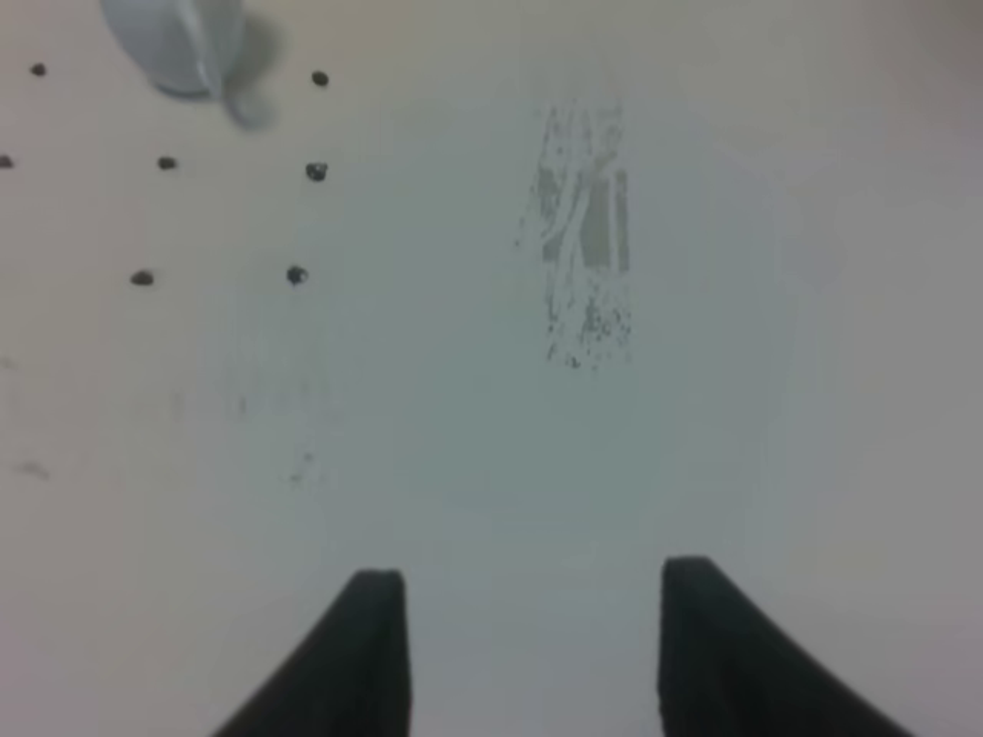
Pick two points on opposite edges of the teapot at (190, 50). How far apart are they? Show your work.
Actual size: about 6.1 cm
Edge pixels: (123, 50), (241, 50)
Size in the image = 241 - 123 = 118 px
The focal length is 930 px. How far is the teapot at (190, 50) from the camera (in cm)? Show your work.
Distance from the camera = focal length * actual size / size in the image = 930 * 6.1 / 118 = 48.1 cm
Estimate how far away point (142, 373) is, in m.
0.42
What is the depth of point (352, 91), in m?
0.52
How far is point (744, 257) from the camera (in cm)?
45.4
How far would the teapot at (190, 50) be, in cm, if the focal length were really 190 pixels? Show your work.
Distance from the camera = focal length * actual size / size in the image = 190 * 6.1 / 118 = 9.8 cm
